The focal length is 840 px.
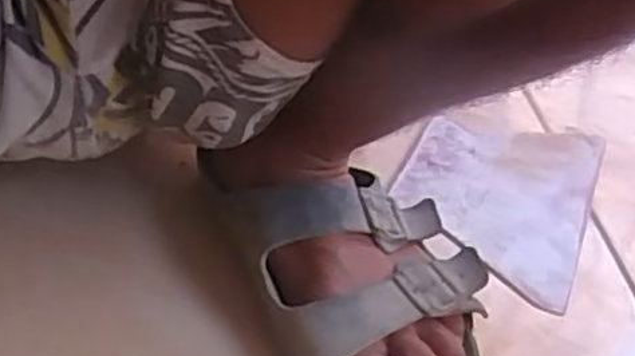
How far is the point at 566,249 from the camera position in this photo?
1.792 feet

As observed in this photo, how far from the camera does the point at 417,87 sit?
391 mm

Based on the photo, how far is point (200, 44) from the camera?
0.385m

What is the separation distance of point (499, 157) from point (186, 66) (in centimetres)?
30.6

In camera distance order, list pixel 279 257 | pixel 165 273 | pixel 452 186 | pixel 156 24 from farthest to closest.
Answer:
pixel 452 186 > pixel 165 273 > pixel 279 257 > pixel 156 24

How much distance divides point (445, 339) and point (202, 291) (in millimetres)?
149

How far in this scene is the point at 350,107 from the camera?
0.421 meters

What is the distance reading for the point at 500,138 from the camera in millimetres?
644

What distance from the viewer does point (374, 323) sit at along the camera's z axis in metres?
0.421

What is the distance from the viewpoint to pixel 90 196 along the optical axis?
1.827 feet

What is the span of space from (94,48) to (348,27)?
0.423 ft

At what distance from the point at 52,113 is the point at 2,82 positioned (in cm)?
3.0

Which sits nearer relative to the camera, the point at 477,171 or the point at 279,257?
the point at 279,257

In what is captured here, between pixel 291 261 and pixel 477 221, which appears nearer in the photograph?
pixel 291 261

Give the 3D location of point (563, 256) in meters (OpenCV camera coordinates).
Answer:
(0.156, 0.050, 0.541)

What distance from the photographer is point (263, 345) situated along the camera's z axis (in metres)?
0.453

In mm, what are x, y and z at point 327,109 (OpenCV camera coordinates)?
(5, -35, 427)

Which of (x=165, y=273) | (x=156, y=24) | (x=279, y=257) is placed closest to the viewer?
(x=156, y=24)

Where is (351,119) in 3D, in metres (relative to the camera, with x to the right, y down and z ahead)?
(0.017, -0.030, 0.428)

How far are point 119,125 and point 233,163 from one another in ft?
0.262

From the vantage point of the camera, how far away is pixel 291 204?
17.76 inches

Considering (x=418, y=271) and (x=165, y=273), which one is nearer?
(x=418, y=271)

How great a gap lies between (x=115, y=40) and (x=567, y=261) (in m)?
0.311
